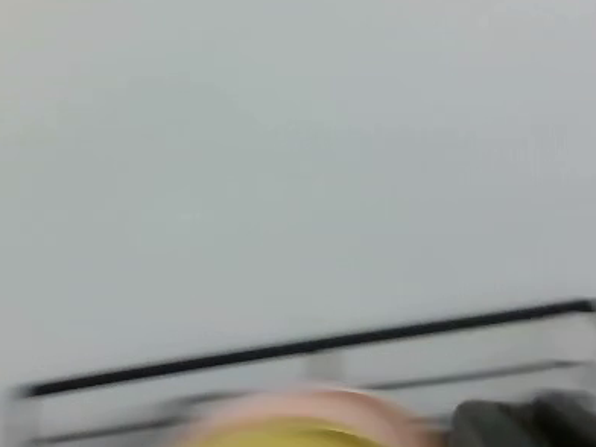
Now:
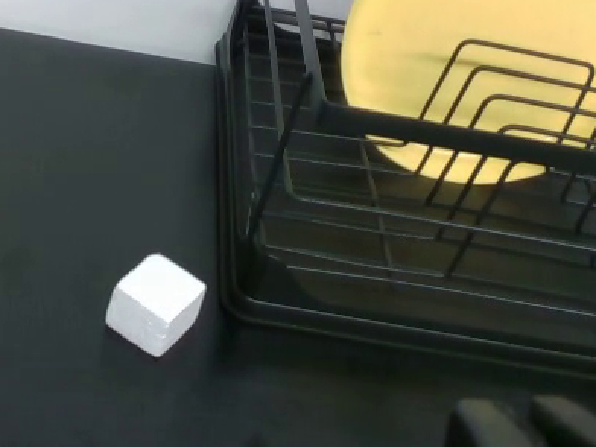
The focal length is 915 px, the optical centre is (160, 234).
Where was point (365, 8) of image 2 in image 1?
out of view
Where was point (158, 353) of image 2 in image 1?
out of view
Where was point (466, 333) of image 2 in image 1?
out of view
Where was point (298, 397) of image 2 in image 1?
out of view
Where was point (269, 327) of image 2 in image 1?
out of view
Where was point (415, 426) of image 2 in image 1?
out of view
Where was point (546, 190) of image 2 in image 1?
out of view
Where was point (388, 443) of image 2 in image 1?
out of view
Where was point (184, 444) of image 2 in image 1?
out of view
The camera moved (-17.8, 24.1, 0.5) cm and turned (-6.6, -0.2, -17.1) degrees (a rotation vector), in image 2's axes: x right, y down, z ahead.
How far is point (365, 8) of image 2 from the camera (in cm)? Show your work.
Same point in image 1: out of view, so can't triangulate
Estimated depth: about 53.4 cm
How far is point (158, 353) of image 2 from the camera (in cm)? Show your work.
Same point in image 1: out of view, so can't triangulate
Estimated depth: about 46.0 cm
